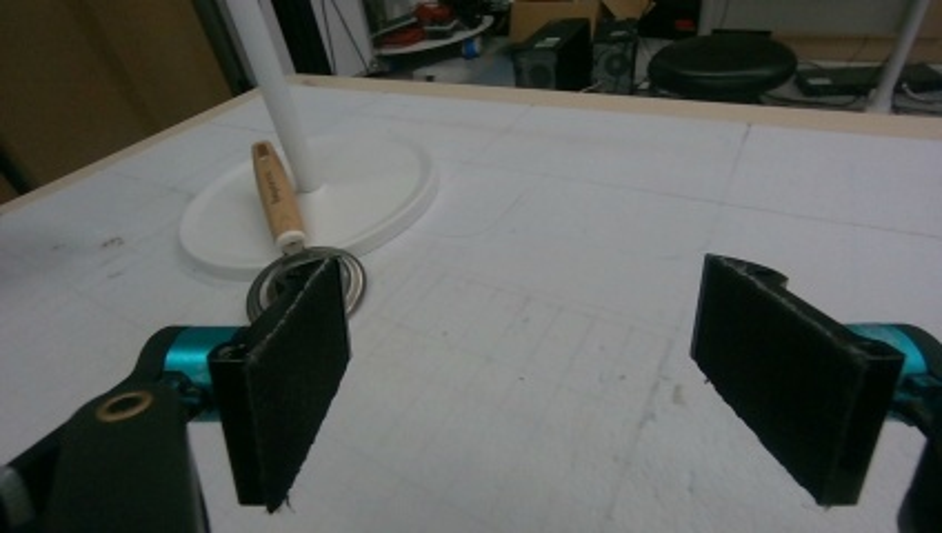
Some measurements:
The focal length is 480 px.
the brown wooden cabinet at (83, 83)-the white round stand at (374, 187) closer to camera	The white round stand
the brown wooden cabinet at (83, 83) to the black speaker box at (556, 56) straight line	154.3 cm
